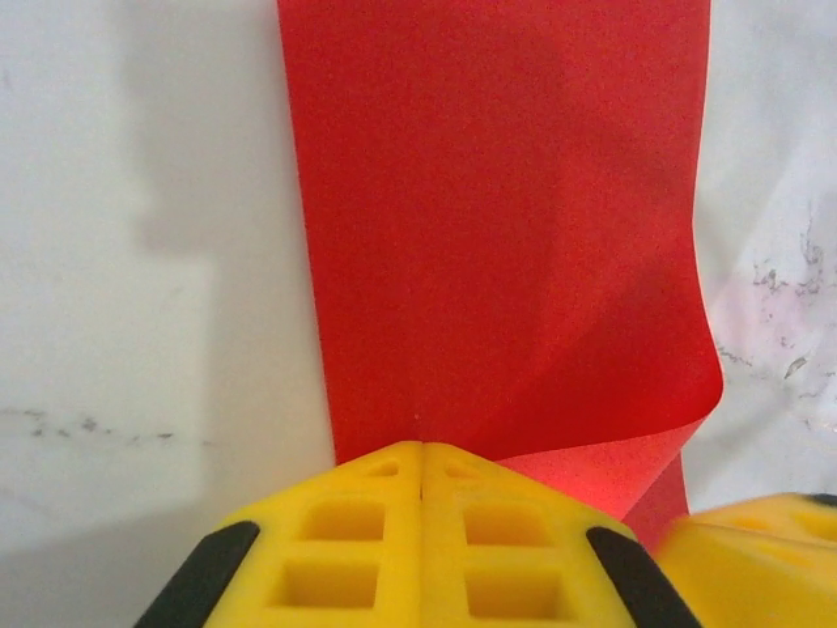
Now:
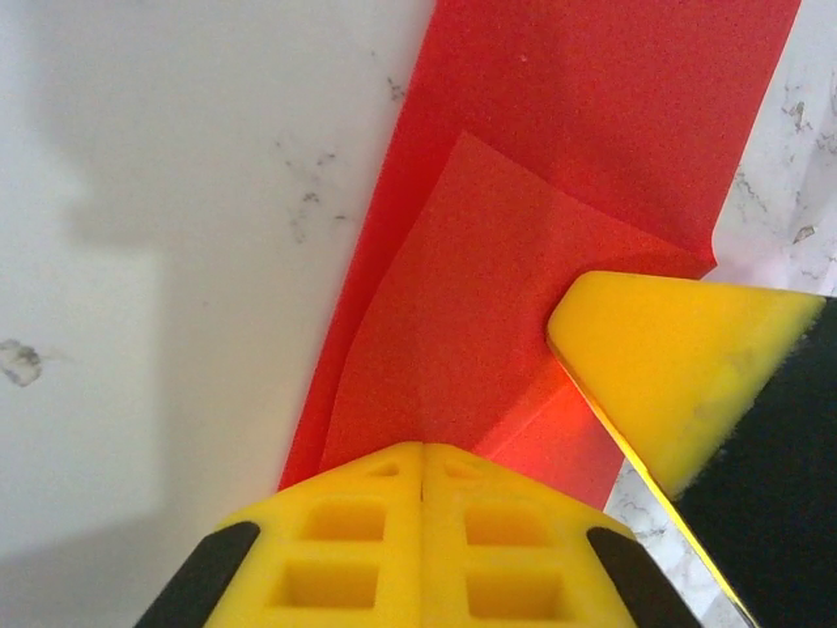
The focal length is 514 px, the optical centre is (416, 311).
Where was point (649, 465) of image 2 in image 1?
moved
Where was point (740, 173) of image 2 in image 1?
[719, 348]
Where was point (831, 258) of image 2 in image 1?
[828, 374]
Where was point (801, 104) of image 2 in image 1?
[772, 271]
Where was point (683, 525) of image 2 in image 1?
moved
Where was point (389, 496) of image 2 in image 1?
on the gripper
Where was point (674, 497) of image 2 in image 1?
moved
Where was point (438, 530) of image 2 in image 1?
on the gripper
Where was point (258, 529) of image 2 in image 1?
on the gripper
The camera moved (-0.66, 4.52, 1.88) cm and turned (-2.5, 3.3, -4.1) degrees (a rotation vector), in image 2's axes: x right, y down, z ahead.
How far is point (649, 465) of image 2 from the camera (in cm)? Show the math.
In image 1: it moved, so can't triangulate
Depth by eye ≈ 7.5 cm
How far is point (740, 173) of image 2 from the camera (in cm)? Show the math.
In image 1: (719, 348)
Lens distortion: small
Without the rotation = (719, 348) rotated by (2.5, -3.3, 4.1) degrees = (677, 345)
Disparity in y = 345 - 173 = 172 px
Pixels from centre = 345 - 311 = 34 px
Depth = (focal length · move down - pixels from centre · move ahead) / disparity = (514 · 4.52 - 34 · 1.88) / 172 = (2323.28 - 63.92) / 172 = 2259.36 / 172 = 13.1 cm
